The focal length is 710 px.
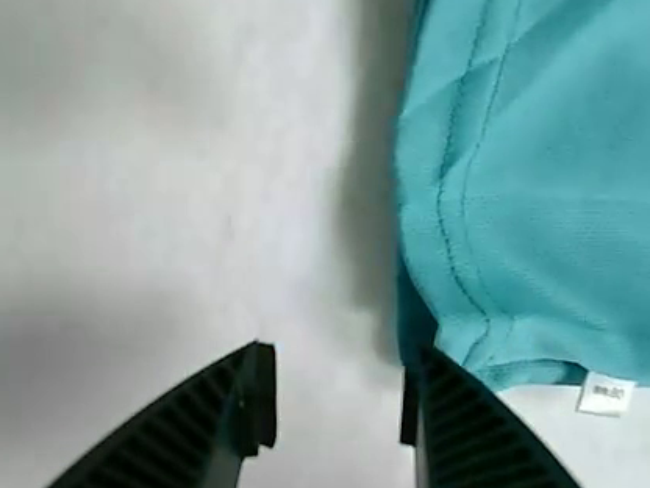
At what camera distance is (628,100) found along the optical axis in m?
0.166

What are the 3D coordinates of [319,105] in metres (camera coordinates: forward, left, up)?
(0.163, 0.001, 0.032)

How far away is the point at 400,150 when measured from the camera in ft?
0.530

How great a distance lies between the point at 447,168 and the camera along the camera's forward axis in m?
0.163

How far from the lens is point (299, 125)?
16.4 cm

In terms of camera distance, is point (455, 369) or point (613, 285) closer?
point (455, 369)

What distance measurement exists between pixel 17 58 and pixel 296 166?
0.214 ft

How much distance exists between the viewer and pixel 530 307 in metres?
0.182

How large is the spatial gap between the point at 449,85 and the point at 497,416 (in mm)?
78

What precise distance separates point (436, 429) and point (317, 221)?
7.9cm

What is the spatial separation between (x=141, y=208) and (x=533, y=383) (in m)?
0.113

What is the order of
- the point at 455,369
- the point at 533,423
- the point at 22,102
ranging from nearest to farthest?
the point at 455,369 → the point at 22,102 → the point at 533,423

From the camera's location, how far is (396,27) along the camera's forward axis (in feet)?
0.512

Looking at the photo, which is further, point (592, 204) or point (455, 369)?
point (592, 204)

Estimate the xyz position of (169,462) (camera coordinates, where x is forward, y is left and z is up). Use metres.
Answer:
(0.098, 0.022, -0.030)

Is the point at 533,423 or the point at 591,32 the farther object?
the point at 533,423

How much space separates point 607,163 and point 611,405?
7.5cm

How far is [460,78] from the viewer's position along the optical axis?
0.158 metres

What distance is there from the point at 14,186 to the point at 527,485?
0.131 meters

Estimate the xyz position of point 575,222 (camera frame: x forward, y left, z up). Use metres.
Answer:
(0.177, -0.061, 0.005)

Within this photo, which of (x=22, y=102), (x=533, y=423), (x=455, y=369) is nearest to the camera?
(x=455, y=369)

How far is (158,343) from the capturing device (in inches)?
7.45

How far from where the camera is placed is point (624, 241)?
180 millimetres
